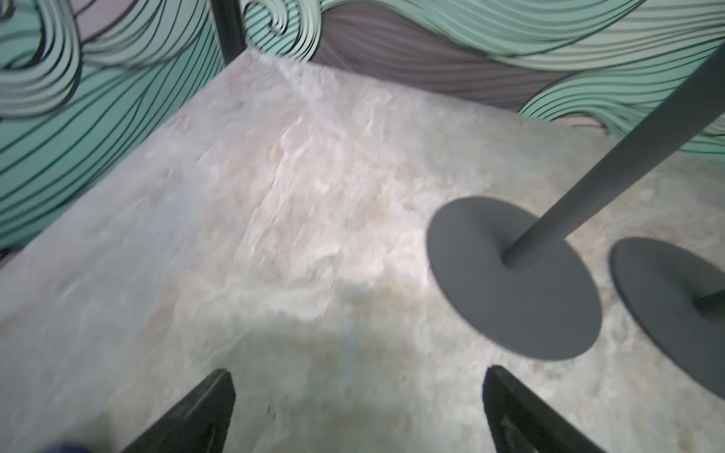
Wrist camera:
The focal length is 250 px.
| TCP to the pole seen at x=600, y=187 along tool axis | 2.8 in |
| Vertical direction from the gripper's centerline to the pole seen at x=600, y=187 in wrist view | Up |
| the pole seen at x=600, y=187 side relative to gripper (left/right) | Right |
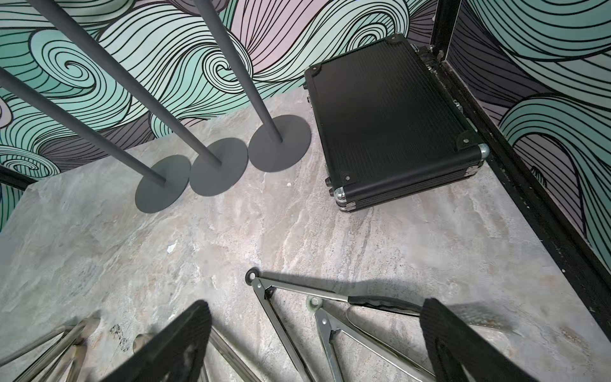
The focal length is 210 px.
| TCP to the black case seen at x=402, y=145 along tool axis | 9.7 in |
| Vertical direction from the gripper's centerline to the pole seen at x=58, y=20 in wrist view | Up |
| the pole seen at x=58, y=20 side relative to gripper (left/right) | Left |
